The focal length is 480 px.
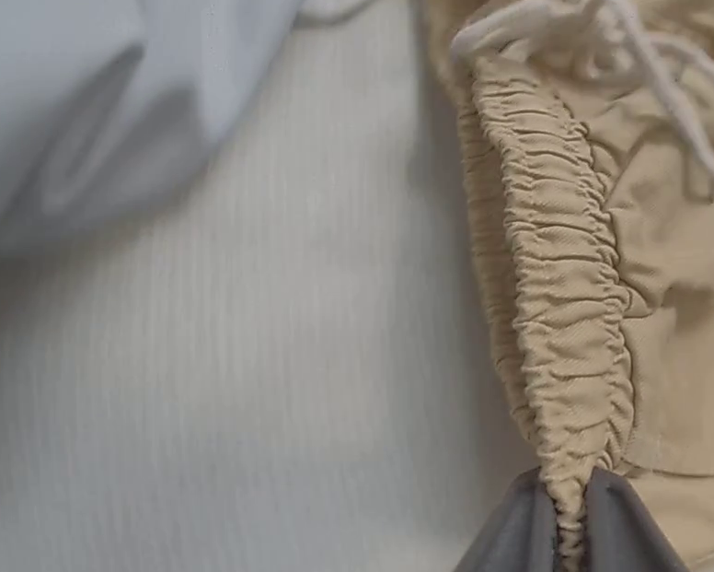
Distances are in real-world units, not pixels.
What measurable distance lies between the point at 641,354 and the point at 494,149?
0.058 metres

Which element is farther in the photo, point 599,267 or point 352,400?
point 352,400

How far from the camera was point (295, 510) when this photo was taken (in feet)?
0.346

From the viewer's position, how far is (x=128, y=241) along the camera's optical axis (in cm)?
10.9

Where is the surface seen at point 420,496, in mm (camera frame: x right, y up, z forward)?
(12, -50, 113)

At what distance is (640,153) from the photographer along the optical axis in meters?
0.108

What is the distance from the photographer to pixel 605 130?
0.345ft

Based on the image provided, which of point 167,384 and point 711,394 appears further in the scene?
point 711,394

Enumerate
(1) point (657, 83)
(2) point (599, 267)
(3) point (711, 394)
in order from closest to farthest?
(2) point (599, 267)
(1) point (657, 83)
(3) point (711, 394)

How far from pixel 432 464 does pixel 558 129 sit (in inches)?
3.44

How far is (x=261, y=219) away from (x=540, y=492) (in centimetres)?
8.5

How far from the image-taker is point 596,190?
97 mm

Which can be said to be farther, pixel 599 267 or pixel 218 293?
pixel 218 293

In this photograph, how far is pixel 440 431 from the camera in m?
0.118

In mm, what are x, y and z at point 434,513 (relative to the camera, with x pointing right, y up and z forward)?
(15, -55, 112)

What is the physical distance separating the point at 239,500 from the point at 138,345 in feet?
0.122

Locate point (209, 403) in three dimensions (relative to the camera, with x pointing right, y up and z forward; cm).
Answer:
(-3.2, -2.5, 10.6)

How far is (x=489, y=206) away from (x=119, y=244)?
83mm

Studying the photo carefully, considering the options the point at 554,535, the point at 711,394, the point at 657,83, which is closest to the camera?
the point at 554,535

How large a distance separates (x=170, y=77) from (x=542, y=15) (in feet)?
0.293

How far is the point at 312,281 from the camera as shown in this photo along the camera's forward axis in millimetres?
118

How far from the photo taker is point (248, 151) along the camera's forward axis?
12.1 cm

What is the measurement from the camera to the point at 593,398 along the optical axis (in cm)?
8.3
